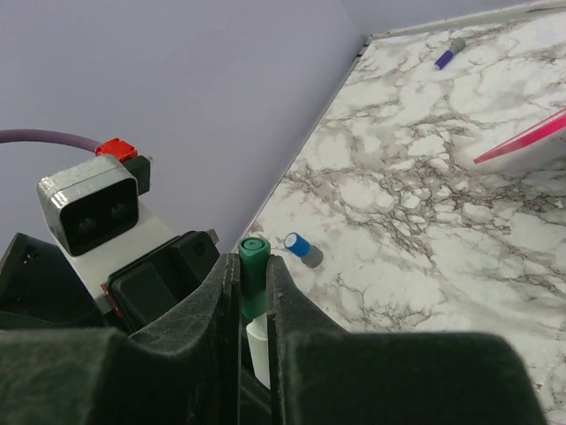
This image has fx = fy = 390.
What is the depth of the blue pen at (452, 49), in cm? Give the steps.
Physical span ~ 6.4 cm
Endpoints: (435, 67), (463, 39)
Span in pixels = sqrt((463 - 435)**2 + (67 - 39)**2) = 40 px
Depth = focal length * physical span / span in pixels = 390 * 6.4 / 40 = 62.4 cm
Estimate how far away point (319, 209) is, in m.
0.658
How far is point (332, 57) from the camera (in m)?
0.846
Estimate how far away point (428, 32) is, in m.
0.715
